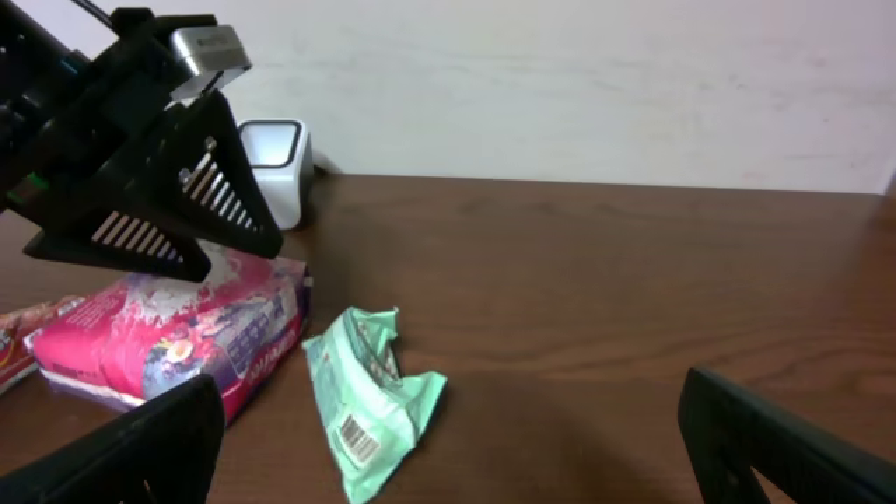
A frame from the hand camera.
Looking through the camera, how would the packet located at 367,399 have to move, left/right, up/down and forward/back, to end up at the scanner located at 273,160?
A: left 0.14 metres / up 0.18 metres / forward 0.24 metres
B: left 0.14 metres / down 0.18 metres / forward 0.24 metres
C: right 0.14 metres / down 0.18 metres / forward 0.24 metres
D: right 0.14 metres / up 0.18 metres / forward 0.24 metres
A: left 0.14 metres / up 0.18 metres / forward 0.24 metres
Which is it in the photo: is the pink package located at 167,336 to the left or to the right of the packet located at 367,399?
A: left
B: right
A: left
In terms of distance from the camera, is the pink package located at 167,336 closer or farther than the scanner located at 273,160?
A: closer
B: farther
A: closer
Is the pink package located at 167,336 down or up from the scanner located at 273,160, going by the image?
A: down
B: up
A: down
